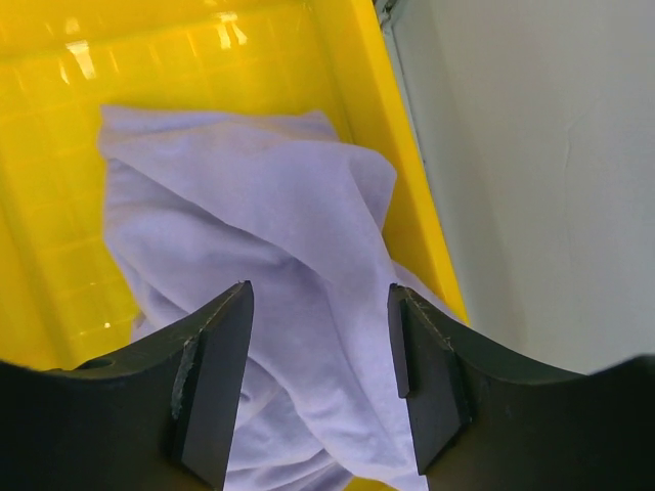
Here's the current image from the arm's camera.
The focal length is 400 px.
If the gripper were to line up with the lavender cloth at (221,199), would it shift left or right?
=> left
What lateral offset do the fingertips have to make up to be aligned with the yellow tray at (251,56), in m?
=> left 0.050 m
